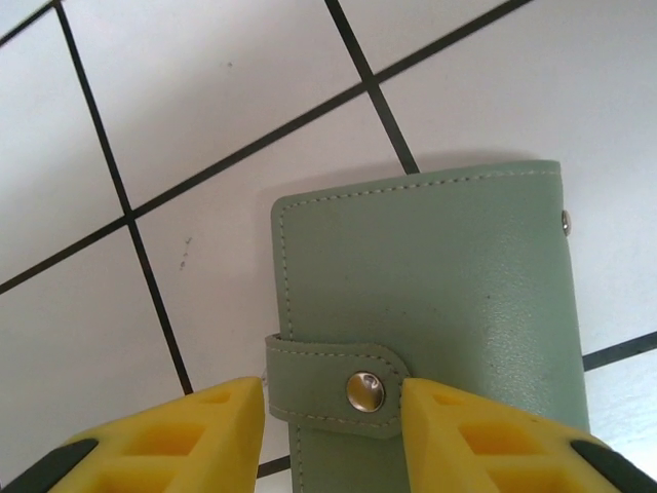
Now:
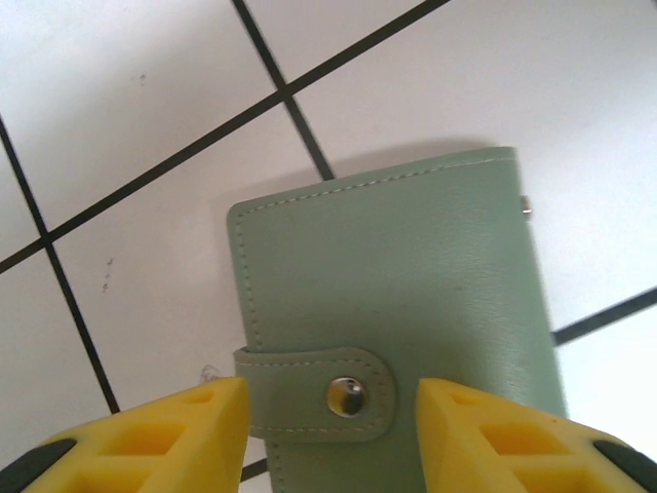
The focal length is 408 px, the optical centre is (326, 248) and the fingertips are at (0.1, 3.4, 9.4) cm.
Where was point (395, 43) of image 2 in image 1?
[479, 39]
